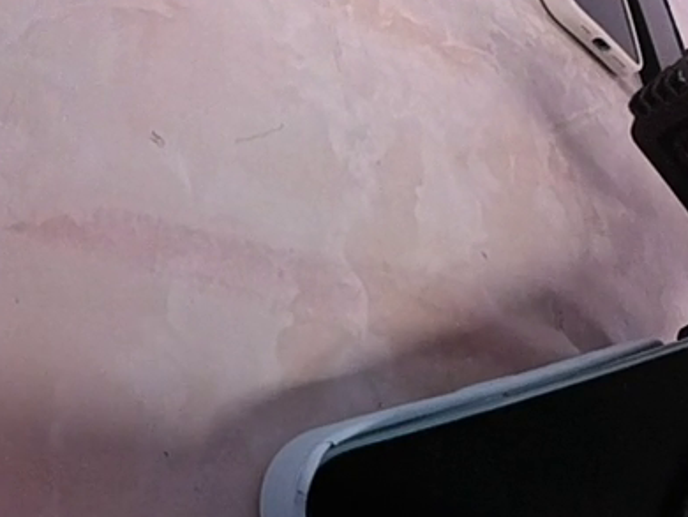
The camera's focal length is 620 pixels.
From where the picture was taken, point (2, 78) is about 9.0 cm away.
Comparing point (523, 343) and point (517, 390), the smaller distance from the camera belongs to point (517, 390).
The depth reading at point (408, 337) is 13.3 cm.
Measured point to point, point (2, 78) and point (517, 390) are 10.9 cm apart.
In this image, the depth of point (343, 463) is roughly 9.6 cm.
